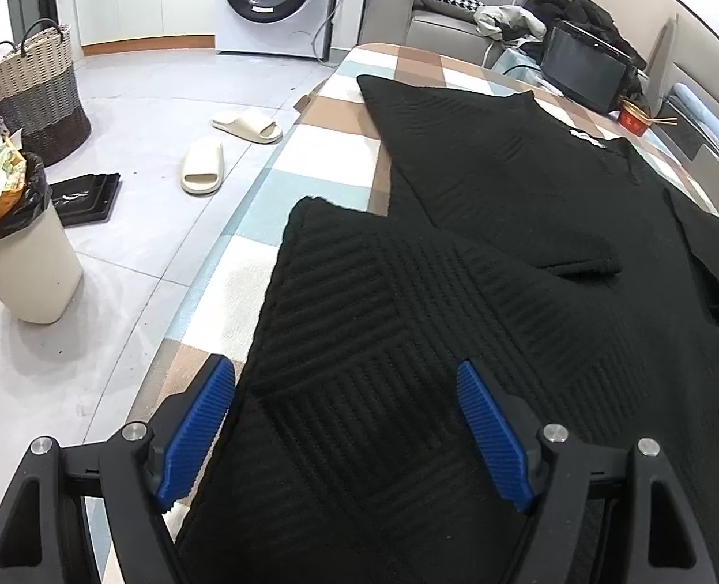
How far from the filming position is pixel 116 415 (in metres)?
0.55

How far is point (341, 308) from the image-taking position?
14.2cm

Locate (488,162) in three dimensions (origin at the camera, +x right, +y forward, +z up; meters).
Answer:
(0.100, 0.247, 0.097)

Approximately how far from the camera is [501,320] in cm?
15.6

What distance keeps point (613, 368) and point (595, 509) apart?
0.243 ft

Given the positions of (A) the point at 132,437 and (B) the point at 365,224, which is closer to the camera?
(A) the point at 132,437

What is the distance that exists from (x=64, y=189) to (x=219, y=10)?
4.561ft

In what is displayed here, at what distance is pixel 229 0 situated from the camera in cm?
131.4

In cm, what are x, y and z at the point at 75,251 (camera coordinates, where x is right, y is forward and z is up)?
(-77.3, 73.9, 9.9)

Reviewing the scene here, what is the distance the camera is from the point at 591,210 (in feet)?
0.77

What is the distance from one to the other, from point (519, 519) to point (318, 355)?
0.11 meters

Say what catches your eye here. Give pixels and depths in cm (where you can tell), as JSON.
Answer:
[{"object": "black ribbed knit sweater", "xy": [470, 261], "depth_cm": 16.3}, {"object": "full bin", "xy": [18, 261]}, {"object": "woven basket", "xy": [35, 94]}, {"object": "checked tablecloth", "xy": [332, 146], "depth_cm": 26.0}]

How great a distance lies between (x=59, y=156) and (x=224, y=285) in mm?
1383

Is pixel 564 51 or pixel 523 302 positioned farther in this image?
pixel 564 51

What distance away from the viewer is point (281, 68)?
154.0cm

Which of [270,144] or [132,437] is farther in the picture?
[270,144]

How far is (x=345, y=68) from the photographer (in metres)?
0.36

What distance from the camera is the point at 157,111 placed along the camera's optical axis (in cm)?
118.1
